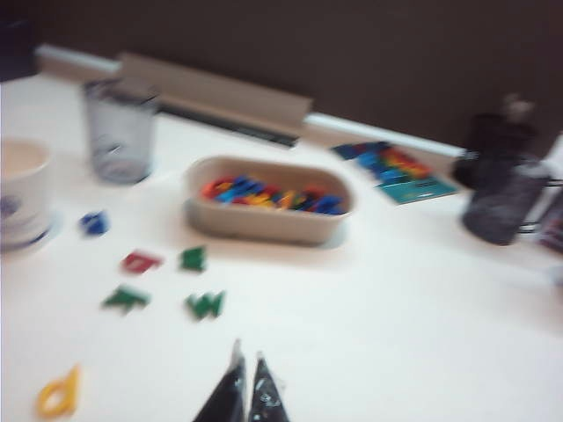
Operator: What's the distance between the gripper's fingertips and the beige tray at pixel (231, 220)?
Robot: About 0.317 metres
Operator: Relative to my fingertips, how far to the side is the paper cup?
Robot: Left by 0.208 metres
Operator: Along the direction of approach, how far does the paper cup lie ahead of the tips?
Robot: About 0.222 metres
